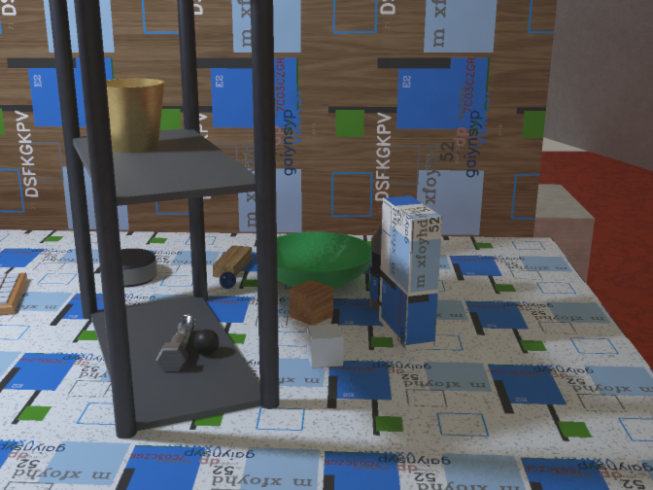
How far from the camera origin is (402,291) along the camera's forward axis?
3.148 feet

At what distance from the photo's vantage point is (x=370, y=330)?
1.025 metres

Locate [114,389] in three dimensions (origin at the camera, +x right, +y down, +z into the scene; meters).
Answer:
(-0.211, 0.144, 0.761)

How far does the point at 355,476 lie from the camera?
0.726m

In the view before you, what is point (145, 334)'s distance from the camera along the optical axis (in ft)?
3.236

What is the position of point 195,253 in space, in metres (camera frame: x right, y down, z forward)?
(-0.184, 0.012, 1.079)

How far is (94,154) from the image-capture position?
68.1 cm

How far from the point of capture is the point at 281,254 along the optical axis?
1225 millimetres

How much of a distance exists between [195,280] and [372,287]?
25.1cm

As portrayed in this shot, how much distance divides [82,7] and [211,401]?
42.5cm

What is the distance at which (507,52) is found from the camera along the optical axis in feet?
4.761

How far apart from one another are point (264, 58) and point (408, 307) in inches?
14.85

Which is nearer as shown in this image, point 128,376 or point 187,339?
point 128,376

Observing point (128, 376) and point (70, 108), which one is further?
point (70, 108)

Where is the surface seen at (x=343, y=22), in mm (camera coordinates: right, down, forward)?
(32, -414, 1441)

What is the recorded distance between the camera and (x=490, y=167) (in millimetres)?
1525

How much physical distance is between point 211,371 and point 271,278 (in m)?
0.176

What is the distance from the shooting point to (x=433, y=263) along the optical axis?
3.082 feet

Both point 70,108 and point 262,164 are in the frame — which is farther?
point 70,108

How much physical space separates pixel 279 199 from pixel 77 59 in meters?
0.477

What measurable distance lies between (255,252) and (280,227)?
10.93 inches
